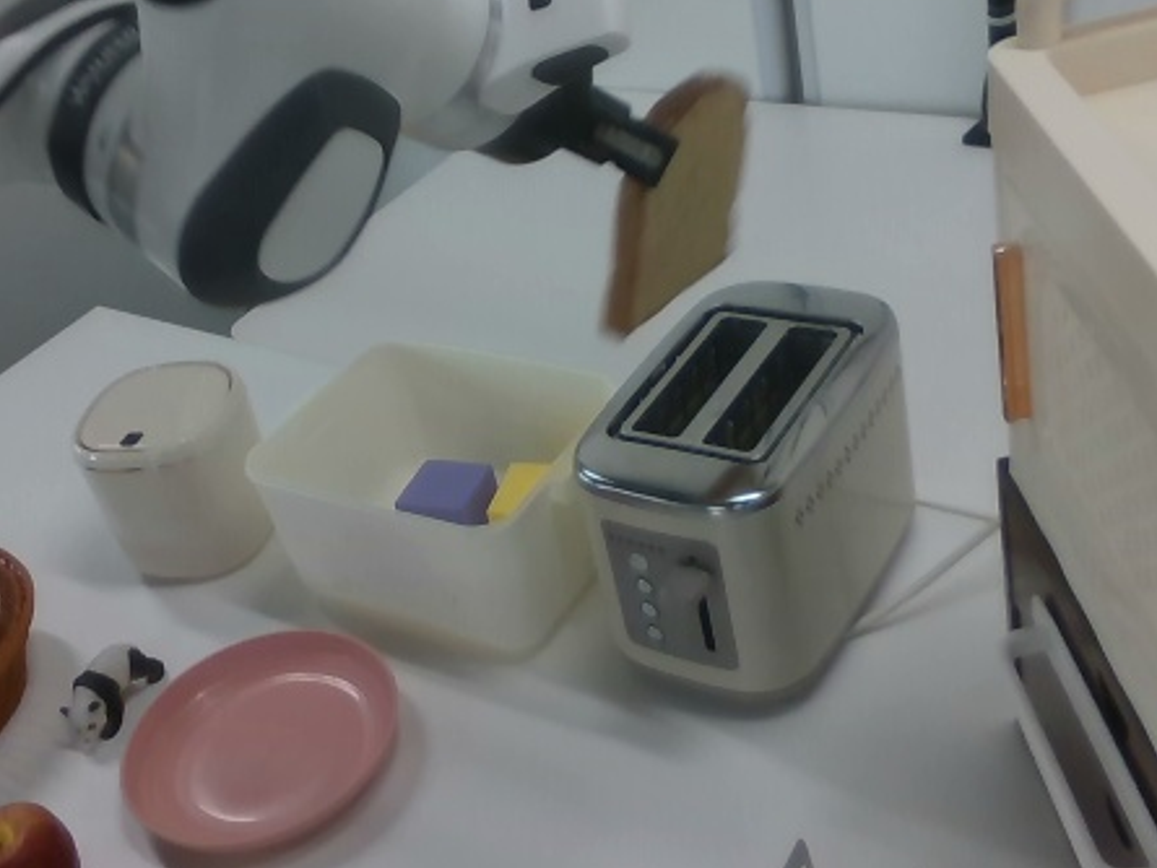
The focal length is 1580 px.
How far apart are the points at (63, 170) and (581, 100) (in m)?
0.24
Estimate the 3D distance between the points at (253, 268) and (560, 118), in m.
0.19
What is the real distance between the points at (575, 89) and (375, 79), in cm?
14.0
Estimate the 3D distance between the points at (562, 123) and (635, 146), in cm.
4.7
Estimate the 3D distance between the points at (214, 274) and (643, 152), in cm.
24.4
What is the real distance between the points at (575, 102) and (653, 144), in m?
0.05
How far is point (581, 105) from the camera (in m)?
0.74
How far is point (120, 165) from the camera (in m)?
0.63
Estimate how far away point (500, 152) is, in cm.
74.1
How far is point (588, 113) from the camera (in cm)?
75.1
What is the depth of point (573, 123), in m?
0.75
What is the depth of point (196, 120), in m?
0.60
